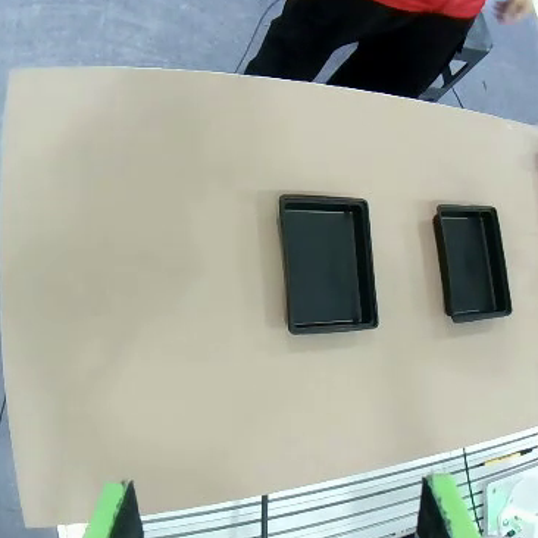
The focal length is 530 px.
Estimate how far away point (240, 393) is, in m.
0.690
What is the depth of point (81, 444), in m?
0.607
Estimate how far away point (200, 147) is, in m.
0.687
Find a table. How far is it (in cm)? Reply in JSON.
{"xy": [131, 259], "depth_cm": 64.4}
